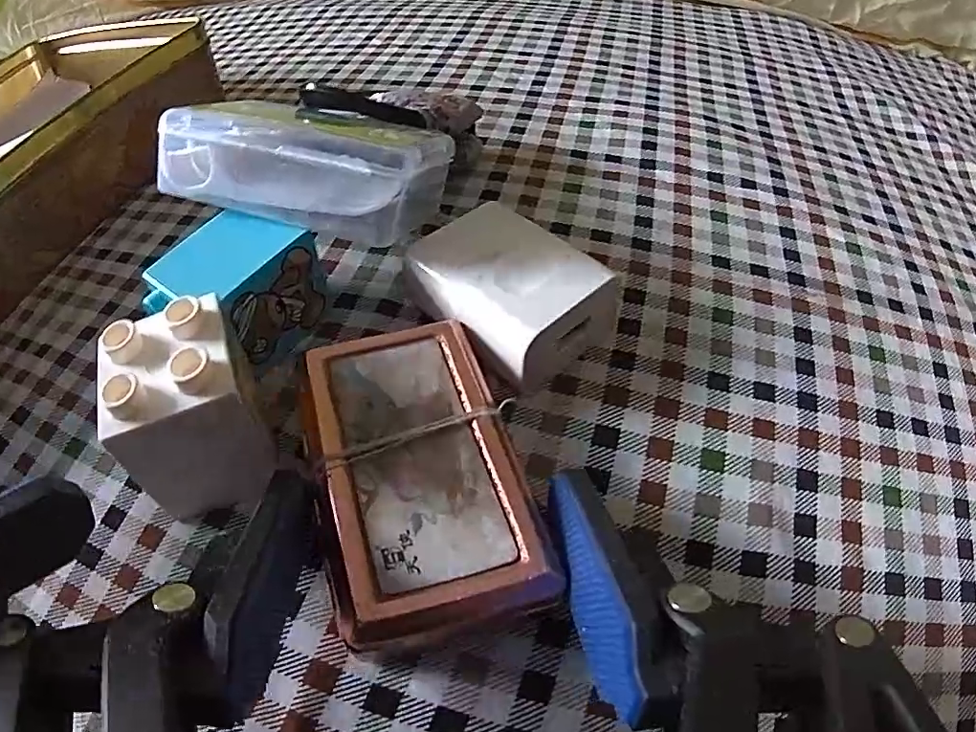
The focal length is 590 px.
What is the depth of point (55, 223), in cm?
19.8
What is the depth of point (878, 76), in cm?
25.8
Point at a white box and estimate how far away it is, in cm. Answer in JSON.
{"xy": [531, 300], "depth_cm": 13.6}
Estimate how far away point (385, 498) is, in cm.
11.1
